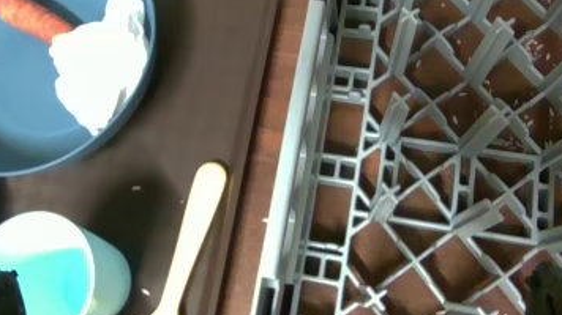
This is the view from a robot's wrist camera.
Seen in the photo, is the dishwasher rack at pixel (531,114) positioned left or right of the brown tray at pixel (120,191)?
right
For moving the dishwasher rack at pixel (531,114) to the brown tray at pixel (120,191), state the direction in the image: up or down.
down
